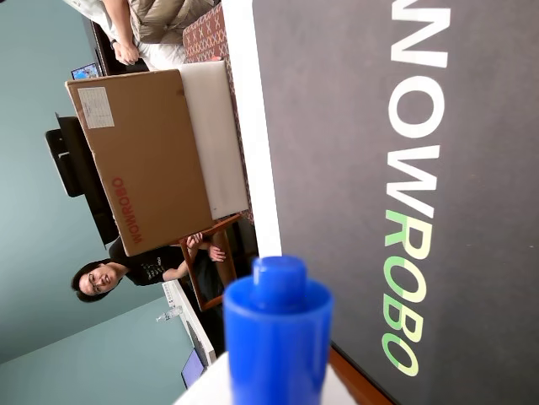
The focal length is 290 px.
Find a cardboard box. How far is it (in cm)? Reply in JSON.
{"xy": [139, 161], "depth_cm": 66.3}
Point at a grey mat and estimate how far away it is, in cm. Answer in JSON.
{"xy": [337, 126], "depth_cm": 25.6}
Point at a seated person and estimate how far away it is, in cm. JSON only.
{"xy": [127, 270], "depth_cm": 192.2}
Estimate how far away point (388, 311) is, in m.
0.271
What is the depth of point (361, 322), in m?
0.312
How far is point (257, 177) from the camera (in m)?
0.425
